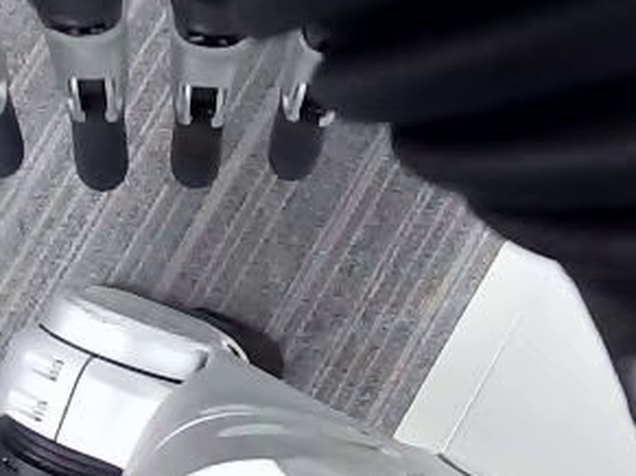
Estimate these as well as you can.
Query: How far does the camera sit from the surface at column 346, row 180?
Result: 64.4 cm.
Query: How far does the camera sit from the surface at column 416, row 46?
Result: 6.7 cm.
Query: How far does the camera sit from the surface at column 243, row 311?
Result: 61.6 cm.
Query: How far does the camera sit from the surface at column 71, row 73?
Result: 15.9 cm.
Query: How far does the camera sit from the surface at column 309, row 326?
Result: 63.4 cm.
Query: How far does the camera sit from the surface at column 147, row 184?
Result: 59.1 cm.
